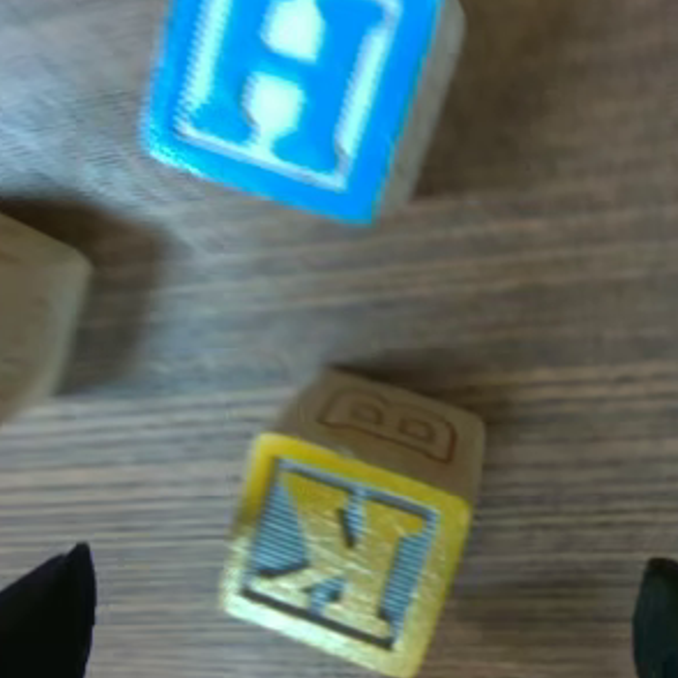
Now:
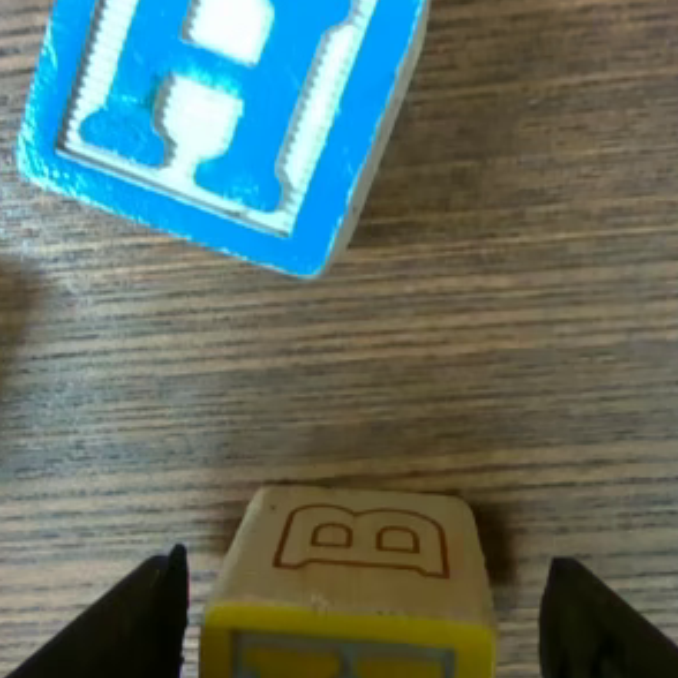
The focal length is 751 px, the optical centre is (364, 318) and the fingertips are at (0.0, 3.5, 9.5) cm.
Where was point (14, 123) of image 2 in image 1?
[142, 114]
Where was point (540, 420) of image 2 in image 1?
[575, 344]
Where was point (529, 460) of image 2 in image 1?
[566, 377]
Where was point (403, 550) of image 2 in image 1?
[419, 437]
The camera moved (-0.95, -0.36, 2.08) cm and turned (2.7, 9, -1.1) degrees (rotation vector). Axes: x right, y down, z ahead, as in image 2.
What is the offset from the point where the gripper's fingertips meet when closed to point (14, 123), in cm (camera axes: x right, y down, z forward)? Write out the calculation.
Same point in image 1: (142, 114)
Lens distortion: small
Without the rotation = (142, 114) rotated by (-2.7, -9, 1.1) degrees = (14, 135)
Shift in y = 135 - 123 = 12 px
Pixels from centre = 135 - 318 = -183 px
Depth = (focal length * move down - pixels from centre * move ahead) / shift = (751 * (-0.36) - (-183) * 2.08) / 12 = (-270.36 - (-380.64)) / 12 = 110.28 / 12 = 9.2 cm
Right of the camera = (x - centre x) * depth / focal length = (14 - 364) * 9.2 / 751 = -4.3 cm
Down from the camera = (y - centre y) * depth / focal length = (123 - 318) * 9.2 / 751 = -2.4 cm
From the fingertips = (right, down, depth) - fingertips = (-4.3, -2.4, 9.2) - (0.0, 3.5, 9.5) = (-4.3, -5.9, -0.3) cm
Would the fingertips close on that exact spot? no
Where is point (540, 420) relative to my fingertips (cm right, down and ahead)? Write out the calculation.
Same point in image 1: (575, 344)
Lens distortion: small
Without the rotation = (575, 344) rotated by (-2.7, -9, 1.1) degrees = (452, 381)
Shift in x = 452 - 540 = -88 px
Pixels from centre = 452 - 364 = 88 px
Depth = (focal length * move right - pixels from centre * move ahead) / shift = (751 * (-0.95) - 88 * 2.08) / (-88) = (-713.45 - 183.04) / (-88) = -896.49 / (-88) = 10.2 cm
Right of the camera = (x - centre x) * depth / focal length = (540 - 364) * 10.2 / 751 = 2.4 cm
Down from the camera = (y - centre y) * depth / focal length = (420 - 318) * 10.2 / 751 = 1.4 cm
From the fingertips = (right, down, depth) - fingertips = (2.4, 1.4, 10.2) - (0.0, 3.5, 9.5) = (2.4, -2.1, 0.7) cm
Would the fingertips close on that exact spot? no
